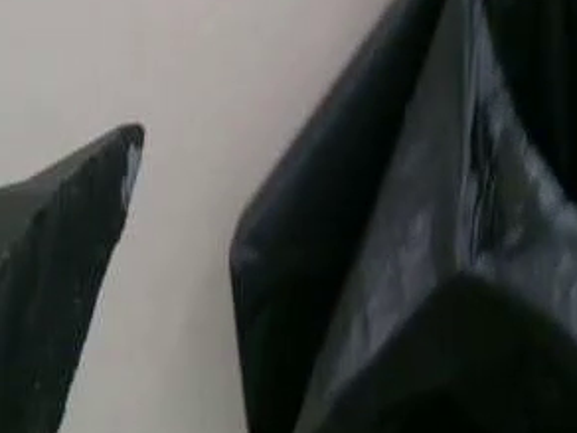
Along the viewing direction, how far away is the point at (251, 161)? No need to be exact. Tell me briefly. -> Looks like 33 centimetres.
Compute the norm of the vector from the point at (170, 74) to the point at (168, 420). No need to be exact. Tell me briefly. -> Approximately 15 centimetres.
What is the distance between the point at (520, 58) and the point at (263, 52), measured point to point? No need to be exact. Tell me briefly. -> Looks like 12 centimetres.
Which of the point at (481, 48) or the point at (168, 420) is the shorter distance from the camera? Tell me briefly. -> The point at (481, 48).
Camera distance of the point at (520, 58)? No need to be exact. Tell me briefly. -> 30 centimetres.
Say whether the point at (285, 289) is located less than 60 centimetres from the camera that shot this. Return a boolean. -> true
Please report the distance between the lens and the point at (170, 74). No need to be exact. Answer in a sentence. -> The depth is 31 centimetres.
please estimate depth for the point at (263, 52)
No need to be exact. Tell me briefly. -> 31 centimetres or so.
